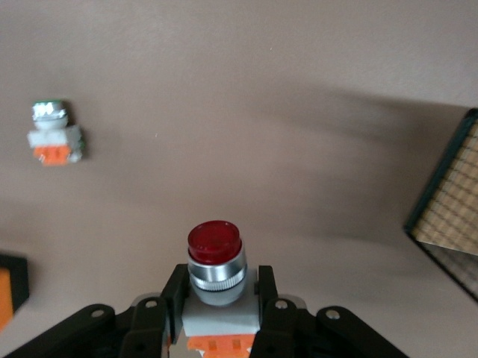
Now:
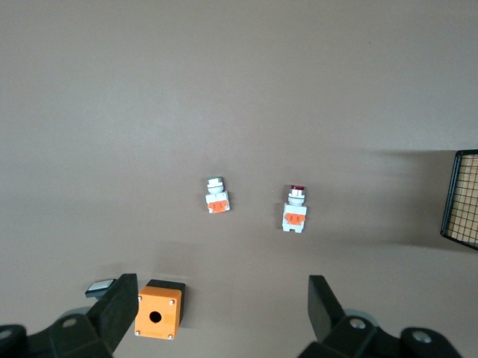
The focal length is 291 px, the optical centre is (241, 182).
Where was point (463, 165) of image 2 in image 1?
[470, 135]
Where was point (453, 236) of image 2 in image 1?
[418, 237]
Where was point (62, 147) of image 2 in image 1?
out of view
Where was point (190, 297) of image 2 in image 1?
[36, 272]
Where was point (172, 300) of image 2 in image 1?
out of view
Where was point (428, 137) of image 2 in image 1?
[432, 77]
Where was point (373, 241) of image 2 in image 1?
[306, 227]
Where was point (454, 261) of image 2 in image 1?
[409, 263]
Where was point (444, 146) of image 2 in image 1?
[452, 97]
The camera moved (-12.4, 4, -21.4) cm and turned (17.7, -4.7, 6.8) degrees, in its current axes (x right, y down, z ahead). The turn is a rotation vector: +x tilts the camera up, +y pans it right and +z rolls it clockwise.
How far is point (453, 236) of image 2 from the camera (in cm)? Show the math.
Match in image 1: (418, 237)
Lens distortion: small
With the camera's turn undone = (418, 237) rotated by (-17.7, 4.7, -6.8) degrees = (487, 318)
Shift in y = 318 - 236 = 82 px
Pixels from centre = 318 - 182 = 136 px
Depth = (focal length * move down - pixels from centre * move ahead) / shift = (291 * 4 - 136 * (-21.4)) / 82 = (1164 - (-2910.4)) / 82 = 4074.4 / 82 = 49.7 cm
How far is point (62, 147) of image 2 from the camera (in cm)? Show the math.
Match in image 1: out of view, so can't triangulate
Estimated depth ~ 54.3 cm
